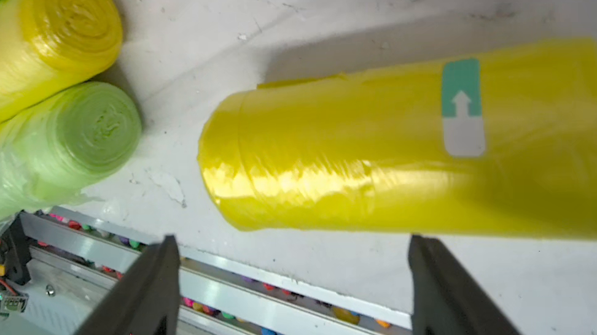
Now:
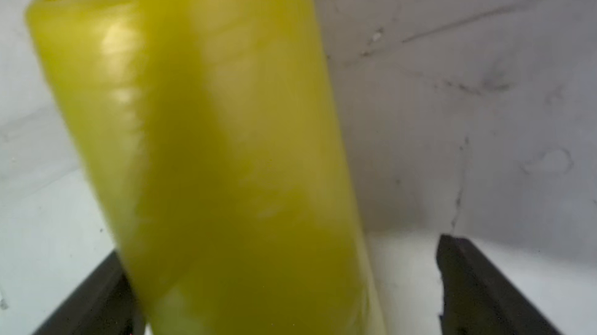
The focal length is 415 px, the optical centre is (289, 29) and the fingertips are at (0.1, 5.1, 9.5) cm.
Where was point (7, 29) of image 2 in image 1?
[199, 5]
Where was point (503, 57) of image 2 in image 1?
out of view
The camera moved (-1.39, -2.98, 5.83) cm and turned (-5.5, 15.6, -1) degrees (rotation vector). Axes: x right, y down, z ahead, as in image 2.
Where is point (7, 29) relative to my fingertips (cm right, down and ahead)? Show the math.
Same point in image 1: (199, 5)
Lens distortion: small
Corrected for the turn = (199, 5) rotated by (5.5, -15.6, 1) degrees = (69, -43)
Shift in y = -43 - 29 = -72 px
Pixels from centre = -43 - 29 = -72 px
Depth = (focal length × move down - pixels from centre × move ahead) / shift = (415 × (-2.98) - (-72) × 5.83) / (-72) = (-1236.7 - (-419.76)) / (-72) = -816.94 / (-72) = 11.3 cm
Right of the camera = (x - centre x) × depth / focal length = (7 - 289) × 11.3 / 415 = -7.7 cm
Down from the camera = (y - centre y) × depth / focal length = (29 - 29) × 11.3 / 415 = 0.0 cm
Offset = (right, down, depth) - fingertips = (-7.7, 0.0, 11.3) - (0.1, 5.1, 9.5) = (-7.8, -5.1, 1.8) cm
Would the fingertips close on that exact spot? no
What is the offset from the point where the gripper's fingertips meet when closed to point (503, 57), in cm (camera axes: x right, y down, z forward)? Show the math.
Same point in image 1: out of view, so can't triangulate
Estimated depth ≈ 9.0 cm
Right of the camera = (x - centre x) × depth / focal length = (503 - 289) × 9.0 / 415 = 4.6 cm
Down from the camera = (y - centre y) × depth / focal length = (57 - 29) × 9.0 / 415 = 0.6 cm
Offset = (right, down, depth) - fingertips = (4.6, 0.6, 9.0) - (0.1, 5.1, 9.5) = (4.5, -4.5, -0.5) cm
Would the fingertips close on that exact spot? no
